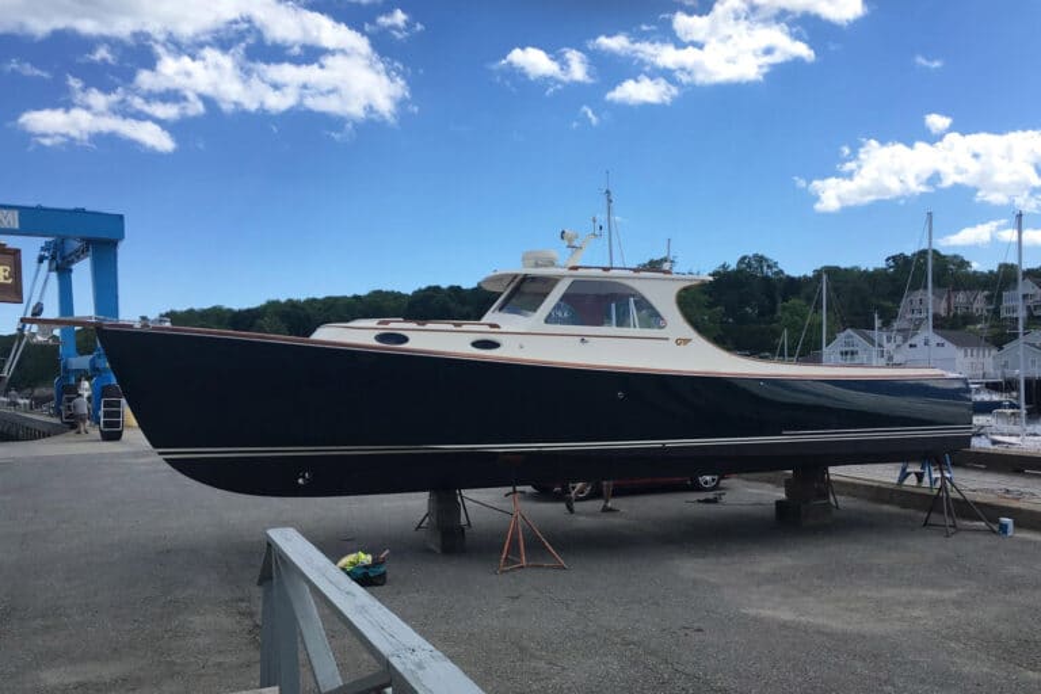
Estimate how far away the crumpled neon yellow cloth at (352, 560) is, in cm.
622.7
